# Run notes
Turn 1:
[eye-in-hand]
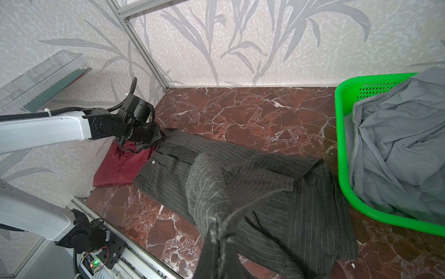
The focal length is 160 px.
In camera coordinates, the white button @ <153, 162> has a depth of 25.0 inches.
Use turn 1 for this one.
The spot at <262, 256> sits 14.4 inches from the camera.
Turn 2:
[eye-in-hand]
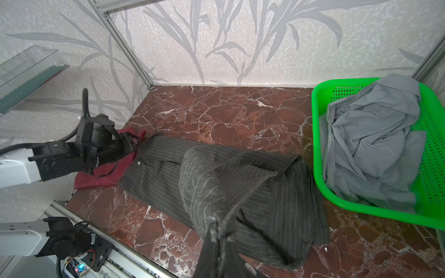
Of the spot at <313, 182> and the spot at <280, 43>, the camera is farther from the spot at <280, 43>.
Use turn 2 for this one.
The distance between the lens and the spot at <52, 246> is 16.0 inches.
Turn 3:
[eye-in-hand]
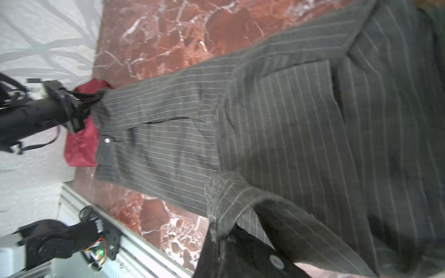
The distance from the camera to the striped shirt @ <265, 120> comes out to 9.1 inches.
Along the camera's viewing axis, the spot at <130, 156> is 15.3 inches out.
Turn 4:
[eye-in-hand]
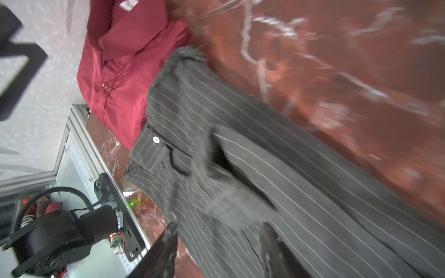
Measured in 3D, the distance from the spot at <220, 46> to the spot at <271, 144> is 5.7 inches.
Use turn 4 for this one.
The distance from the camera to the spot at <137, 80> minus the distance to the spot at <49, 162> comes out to -11.2 inches.
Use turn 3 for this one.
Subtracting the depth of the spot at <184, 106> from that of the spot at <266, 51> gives -3.2 inches.
